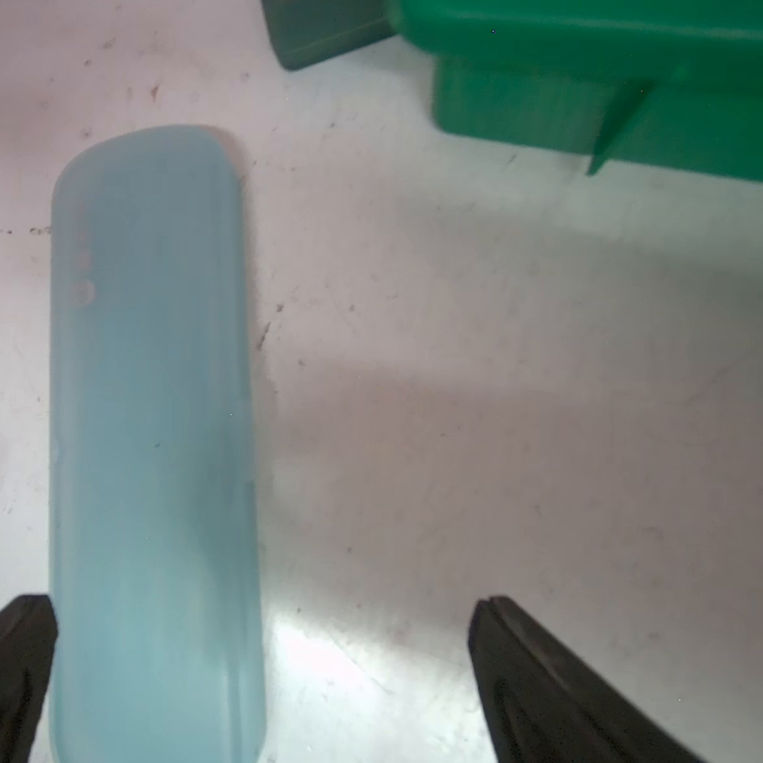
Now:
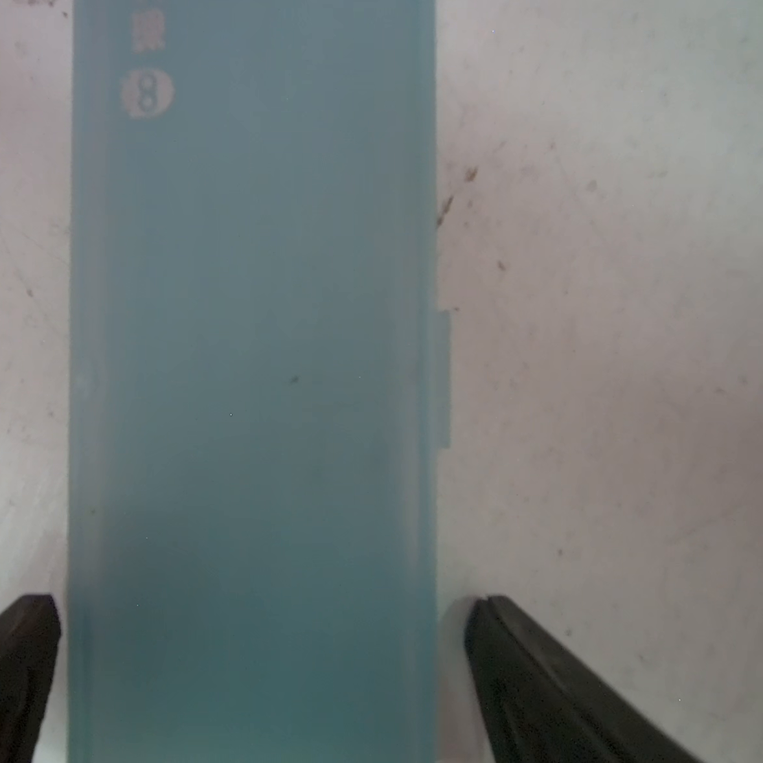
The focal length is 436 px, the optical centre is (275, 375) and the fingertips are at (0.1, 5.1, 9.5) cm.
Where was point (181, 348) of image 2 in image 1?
[109, 430]
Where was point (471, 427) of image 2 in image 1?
[287, 467]
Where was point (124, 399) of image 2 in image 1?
[81, 461]
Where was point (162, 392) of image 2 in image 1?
[100, 456]
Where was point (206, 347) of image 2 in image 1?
[122, 428]
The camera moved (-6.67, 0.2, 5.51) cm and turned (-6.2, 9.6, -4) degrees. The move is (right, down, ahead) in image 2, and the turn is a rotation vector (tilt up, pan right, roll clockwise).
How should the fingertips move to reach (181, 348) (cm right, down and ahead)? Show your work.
Match in image 1: (109, 430)
Lens distortion: small
Corrected for the turn = (109, 430) rotated by (6.2, -9.6, 4) degrees = (18, 370)
Disparity in x = 18 - 181 = -163 px
Pixels from centre = 18 - 275 = -257 px
Depth = (focal length × move right - pixels from centre × move ahead) / disparity = (436 × (-6.67) - (-257) × 5.51) / (-163) = (-2908.12 - (-1416.07)) / (-163) = -1492.05 / (-163) = 9.2 cm
Right of the camera = (x - centre x) × depth / focal length = (181 - 275) × 9.2 / 436 = -2.0 cm
Down from the camera = (y - centre y) × depth / focal length = (348 - 375) × 9.2 / 436 = -0.6 cm
Offset = (right, down, depth) - fingertips = (-2.0, -0.6, 9.2) - (0.1, 5.1, 9.5) = (-2.1, -5.7, -0.3) cm
Between the fingers? no
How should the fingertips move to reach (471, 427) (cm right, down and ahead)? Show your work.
Match in image 1: (287, 467)
Lens distortion: small
Corrected for the turn = (287, 467) rotated by (6.2, -9.6, 4) degrees = (209, 417)
Disparity in x = 209 - 471 = -262 px
Pixels from centre = 209 - 275 = -66 px
Depth = (focal length × move right - pixels from centre × move ahead) / disparity = (436 × (-6.67) - (-66) × 5.51) / (-262) = (-2908.12 - (-363.66)) / (-262) = -2544.46 / (-262) = 9.7 cm
Right of the camera = (x - centre x) × depth / focal length = (471 - 275) × 9.7 / 436 = 4.4 cm
Down from the camera = (y - centre y) × depth / focal length = (427 - 375) × 9.7 / 436 = 1.2 cm
Offset = (right, down, depth) - fingertips = (4.4, 1.2, 9.7) - (0.1, 5.1, 9.5) = (4.3, -3.9, 0.2) cm
Between the fingers? no
